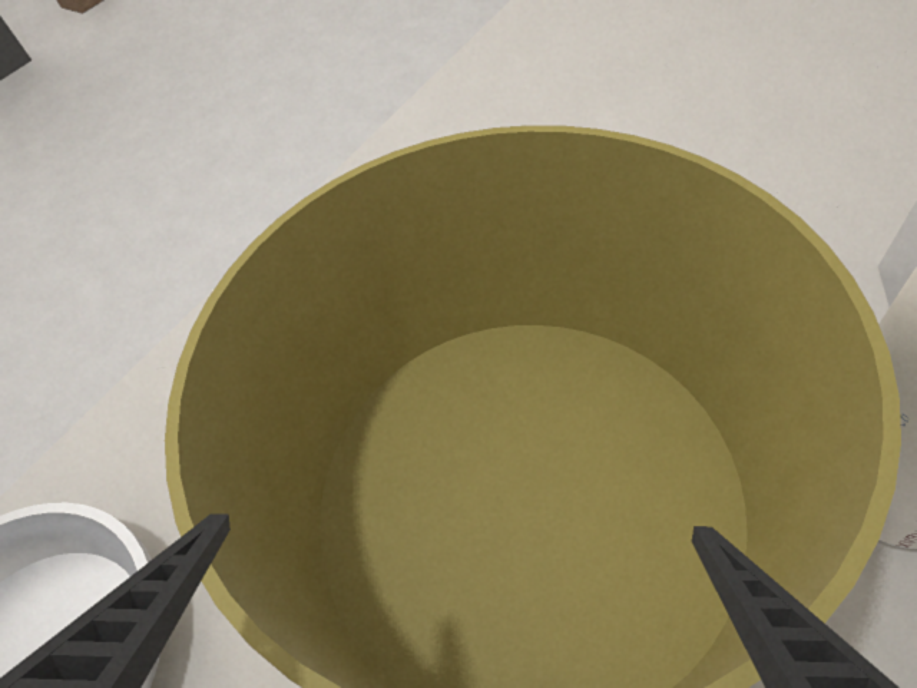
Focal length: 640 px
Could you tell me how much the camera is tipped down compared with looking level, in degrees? 53
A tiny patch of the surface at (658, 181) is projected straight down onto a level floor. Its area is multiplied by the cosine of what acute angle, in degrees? 90
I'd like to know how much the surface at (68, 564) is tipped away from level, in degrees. 0
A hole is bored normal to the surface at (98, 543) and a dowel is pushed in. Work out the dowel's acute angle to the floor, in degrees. 41
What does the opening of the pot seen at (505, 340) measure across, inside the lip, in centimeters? 19.6
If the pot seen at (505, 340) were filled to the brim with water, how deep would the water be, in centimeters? 11.3
